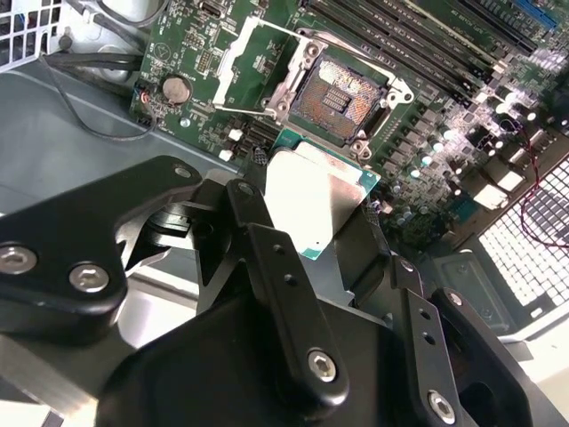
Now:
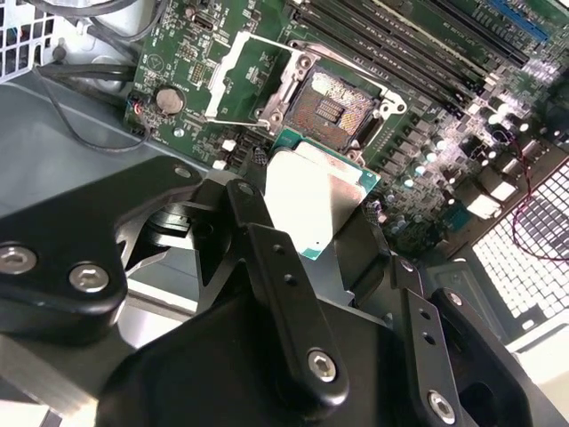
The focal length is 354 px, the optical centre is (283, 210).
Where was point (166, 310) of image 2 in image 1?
[175, 295]
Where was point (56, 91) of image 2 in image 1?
[62, 80]
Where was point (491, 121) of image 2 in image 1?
[498, 110]
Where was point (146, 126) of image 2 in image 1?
[152, 116]
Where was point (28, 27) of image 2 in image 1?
[35, 14]
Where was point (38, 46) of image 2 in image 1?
[45, 34]
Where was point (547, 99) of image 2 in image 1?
[554, 88]
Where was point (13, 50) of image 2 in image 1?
[20, 37]
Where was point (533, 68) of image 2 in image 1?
[541, 56]
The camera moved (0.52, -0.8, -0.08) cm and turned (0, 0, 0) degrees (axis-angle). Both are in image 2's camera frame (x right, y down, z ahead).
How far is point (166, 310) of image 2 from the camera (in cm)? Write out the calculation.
In image 1: (175, 295)
Lens distortion: small
Corrected for the turn = (175, 295) rotated by (0, 0, 0) degrees = (175, 295)
Shift in y = 295 - 310 = -15 px
Pixels from centre = 295 - 210 = 85 px
Depth = (focal length * move down - pixels from centre * move ahead) / shift = (354 * (-0.8) - 85 * (-0.08)) / (-15) = (-283.2 - (-6.8)) / (-15) = -276.4 / (-15) = 18.4 cm
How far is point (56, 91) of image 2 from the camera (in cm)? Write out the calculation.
In image 1: (62, 80)
Lens distortion: small
Corrected for the turn = (62, 80) rotated by (0, 0, 0) degrees = (62, 80)
Shift in y = 80 - 91 = -11 px
Pixels from centre = 80 - 210 = -130 px
Depth = (focal length * move down - pixels from centre * move ahead) / shift = (354 * (-0.8) - (-130) * (-0.08)) / (-11) = (-283.2 - 10.4) / (-11) = -293.6 / (-11) = 26.7 cm
